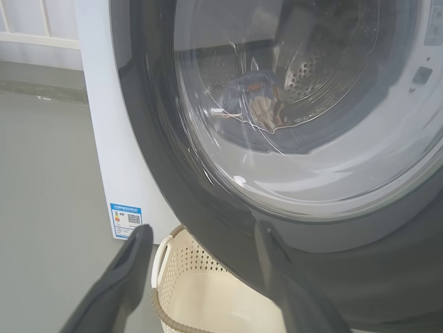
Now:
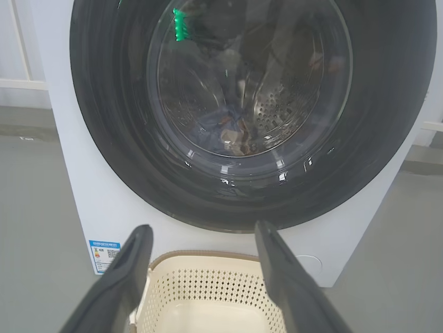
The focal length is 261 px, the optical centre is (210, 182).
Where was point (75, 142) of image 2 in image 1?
[104, 101]
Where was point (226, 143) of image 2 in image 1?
[256, 112]
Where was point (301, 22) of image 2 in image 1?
out of view
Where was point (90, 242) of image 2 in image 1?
[111, 205]
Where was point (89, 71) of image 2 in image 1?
[127, 22]
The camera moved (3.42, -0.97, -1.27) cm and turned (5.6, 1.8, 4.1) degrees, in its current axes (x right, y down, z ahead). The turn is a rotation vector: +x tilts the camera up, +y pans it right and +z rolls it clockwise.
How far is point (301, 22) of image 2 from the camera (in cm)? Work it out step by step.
In image 1: out of view, so can't triangulate
Depth: about 33.0 cm
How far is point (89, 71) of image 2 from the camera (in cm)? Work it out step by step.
In image 1: (127, 22)
Lens distortion: small
Corrected for the turn = (127, 22) rotated by (-5.6, -1.8, -4.1) degrees = (112, 60)
Parallax in x = 112 - 89 = 23 px
Pixels from centre = 112 - 210 = -98 px
Depth = (focal length * move right - pixels from centre * move ahead) / parallax = (261 * 3.42 - (-98) * (-1.27)) / 23 = (892.62 - 124.46) / 23 = 768.16 / 23 = 33.4 cm
